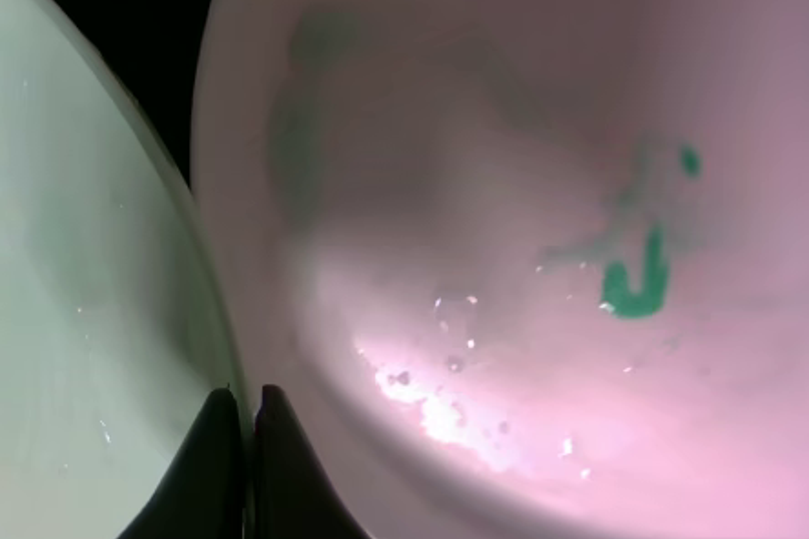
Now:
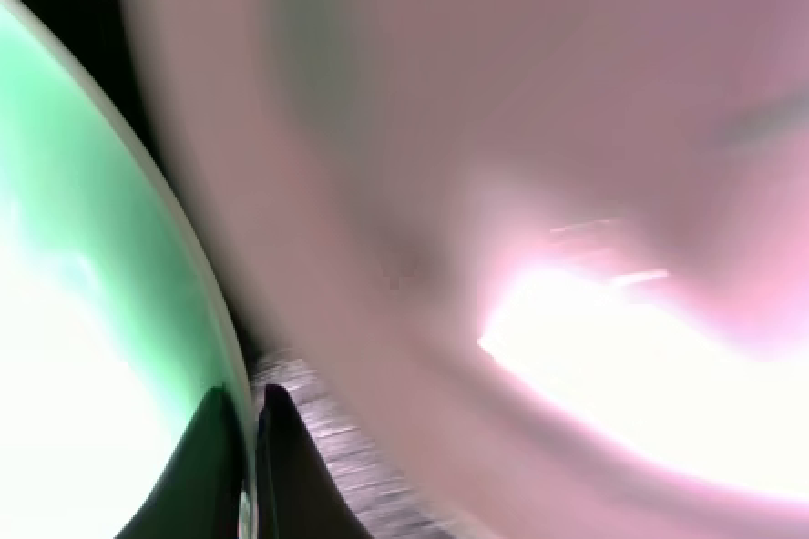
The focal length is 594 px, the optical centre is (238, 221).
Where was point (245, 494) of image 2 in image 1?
on the gripper
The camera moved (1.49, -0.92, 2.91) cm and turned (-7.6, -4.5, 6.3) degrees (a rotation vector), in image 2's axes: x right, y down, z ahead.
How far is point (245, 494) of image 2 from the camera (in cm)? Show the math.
In image 1: it moves with the camera, so can't triangulate
Depth by eye ≈ 6.7 cm
